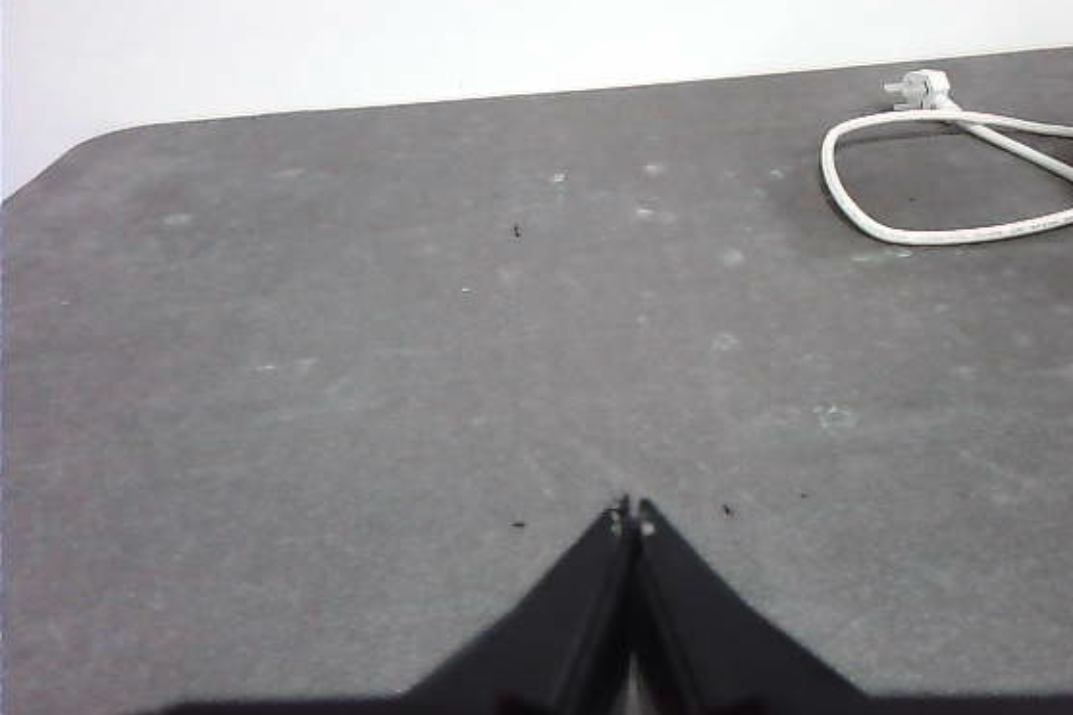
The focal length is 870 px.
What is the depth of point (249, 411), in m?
0.372
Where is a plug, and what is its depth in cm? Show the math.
Position in the image: (921, 89)
Opposite edges: (885, 89), (948, 89)
Span in pixels = 948 - 885 = 63 px
Physical span ≈ 4.4 cm
Distance from the camera = focal length * physical span / span in pixels = 870 * 4.4 / 63 = 60.8 cm
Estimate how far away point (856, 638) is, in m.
0.260
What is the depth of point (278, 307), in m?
0.447
